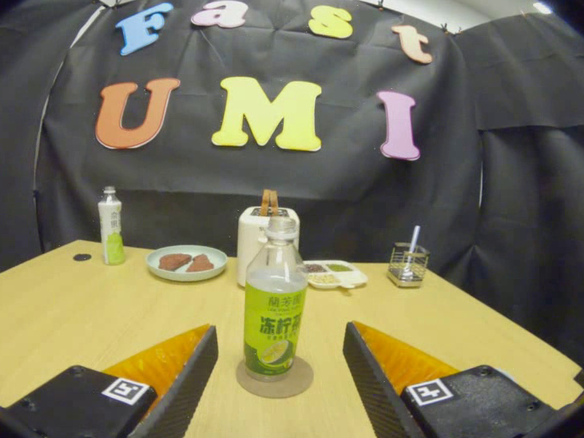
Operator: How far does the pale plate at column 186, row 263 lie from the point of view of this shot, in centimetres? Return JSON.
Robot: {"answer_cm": 58}
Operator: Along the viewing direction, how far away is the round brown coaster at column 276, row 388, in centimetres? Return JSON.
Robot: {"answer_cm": 23}
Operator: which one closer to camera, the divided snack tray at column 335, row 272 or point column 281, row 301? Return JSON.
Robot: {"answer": "point column 281, row 301"}
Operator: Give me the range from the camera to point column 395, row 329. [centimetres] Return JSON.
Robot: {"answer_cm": 37}
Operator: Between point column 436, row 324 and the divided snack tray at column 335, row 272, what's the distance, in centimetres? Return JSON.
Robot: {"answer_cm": 28}
